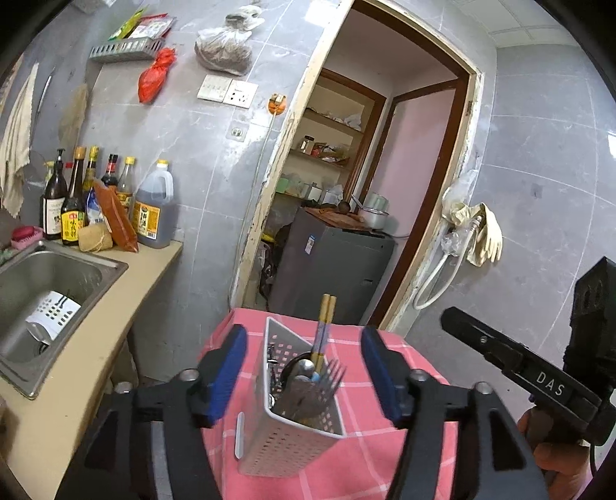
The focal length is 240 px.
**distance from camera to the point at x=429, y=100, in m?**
1.167m

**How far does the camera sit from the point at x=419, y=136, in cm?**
127.1cm

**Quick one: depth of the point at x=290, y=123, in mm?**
632mm

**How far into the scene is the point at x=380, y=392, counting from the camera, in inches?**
3.0in

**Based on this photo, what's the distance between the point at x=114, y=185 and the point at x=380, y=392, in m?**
0.820m

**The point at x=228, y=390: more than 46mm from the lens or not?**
yes

